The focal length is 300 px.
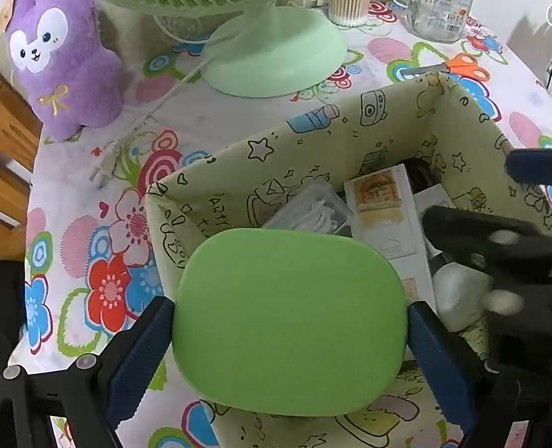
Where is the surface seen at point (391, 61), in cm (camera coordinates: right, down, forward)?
(13.2, -18.8, 28.8)

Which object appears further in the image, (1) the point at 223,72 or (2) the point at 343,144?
(1) the point at 223,72

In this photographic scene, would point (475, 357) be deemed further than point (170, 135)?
No

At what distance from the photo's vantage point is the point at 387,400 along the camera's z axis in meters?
0.118

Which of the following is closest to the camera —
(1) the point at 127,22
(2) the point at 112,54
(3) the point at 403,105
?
(3) the point at 403,105

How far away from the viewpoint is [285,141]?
14.7cm

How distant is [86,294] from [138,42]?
1.071 ft

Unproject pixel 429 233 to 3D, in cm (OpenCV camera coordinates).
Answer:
(6.2, 0.4, 10.9)

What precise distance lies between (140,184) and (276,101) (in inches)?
6.16

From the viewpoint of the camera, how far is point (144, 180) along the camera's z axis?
26.6cm

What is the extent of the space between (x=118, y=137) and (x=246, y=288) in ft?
0.917

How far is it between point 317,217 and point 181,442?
19.8 centimetres

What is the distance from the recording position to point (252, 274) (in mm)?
111

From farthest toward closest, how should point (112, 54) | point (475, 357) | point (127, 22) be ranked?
1. point (127, 22)
2. point (112, 54)
3. point (475, 357)

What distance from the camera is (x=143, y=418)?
0.608 ft

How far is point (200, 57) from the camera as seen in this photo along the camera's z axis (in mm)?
324

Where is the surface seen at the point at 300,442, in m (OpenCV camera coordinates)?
(0.010, 0.102, 0.111)

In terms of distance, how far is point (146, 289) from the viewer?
22.6 centimetres

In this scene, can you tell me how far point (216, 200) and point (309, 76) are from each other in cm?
19.4

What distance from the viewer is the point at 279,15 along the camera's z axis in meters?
0.305

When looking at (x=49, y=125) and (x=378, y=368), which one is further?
(x=49, y=125)

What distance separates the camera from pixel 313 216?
0.562 feet
